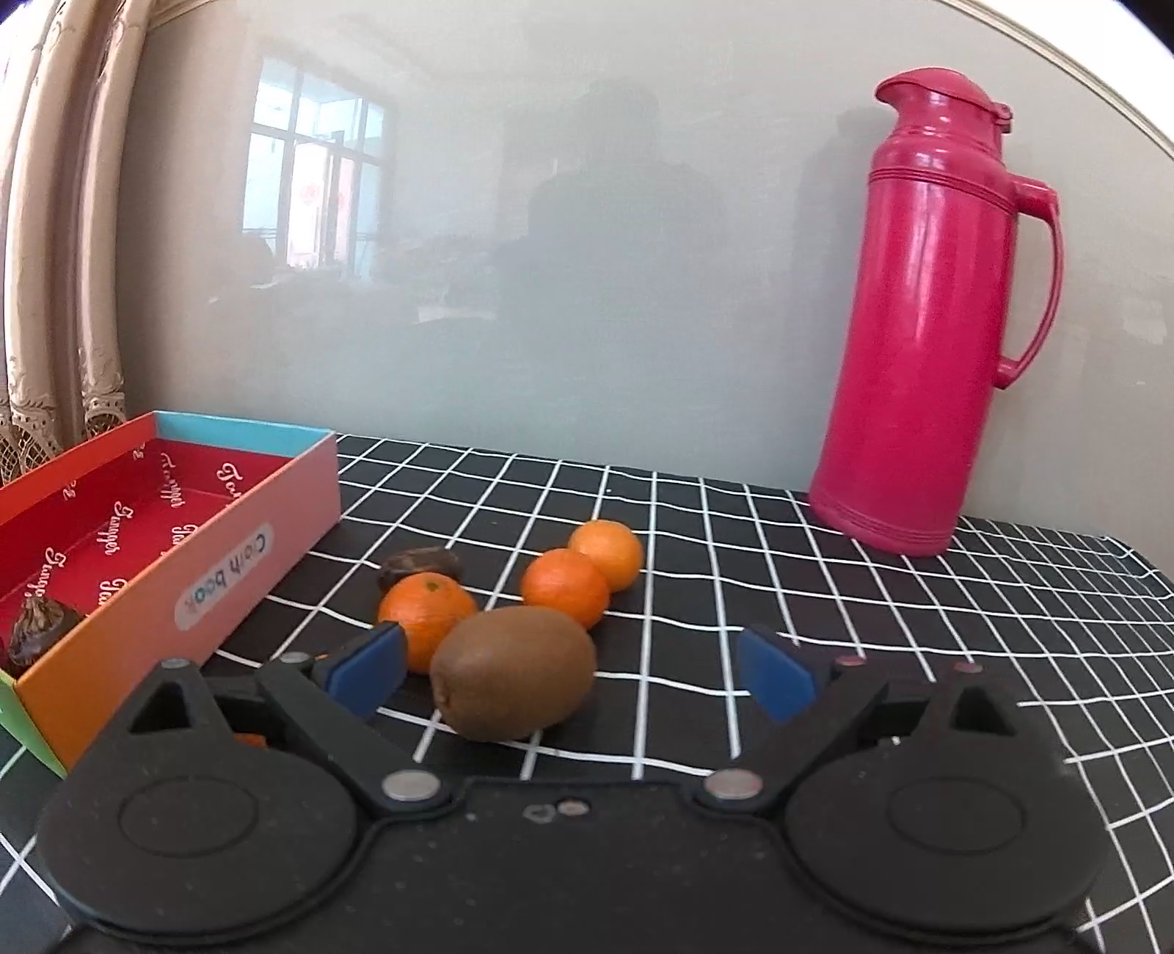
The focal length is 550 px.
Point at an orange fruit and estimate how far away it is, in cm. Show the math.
Pixel: (564, 581)
Opposite edges: (527, 568), (608, 601)
Size in the image = √((608 − 527)² + (601 − 568)²) = 87 px
Physical size ≈ 4.0 cm
Depth = focal length × physical size / size in the image = 550 × 4.0 / 87 = 25.3 cm
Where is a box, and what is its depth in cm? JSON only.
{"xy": [161, 528], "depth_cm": 27.6}
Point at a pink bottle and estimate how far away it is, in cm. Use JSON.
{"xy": [923, 369], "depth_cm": 32.5}
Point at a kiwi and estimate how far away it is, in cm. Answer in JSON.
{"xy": [511, 671], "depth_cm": 17.0}
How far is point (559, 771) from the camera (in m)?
0.18
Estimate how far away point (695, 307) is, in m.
0.44
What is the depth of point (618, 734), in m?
0.20
